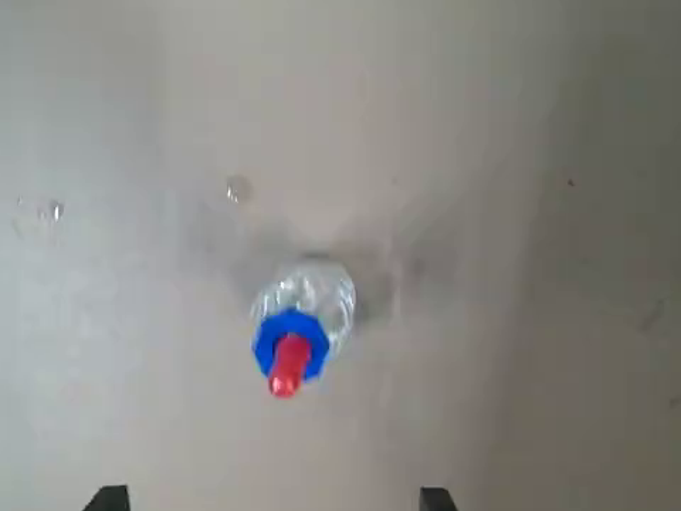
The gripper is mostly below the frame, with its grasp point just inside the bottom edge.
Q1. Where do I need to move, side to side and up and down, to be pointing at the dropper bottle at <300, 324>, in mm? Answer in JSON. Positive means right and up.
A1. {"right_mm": 4, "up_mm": 35}

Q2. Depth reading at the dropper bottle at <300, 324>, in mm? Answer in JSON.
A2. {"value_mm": 254}

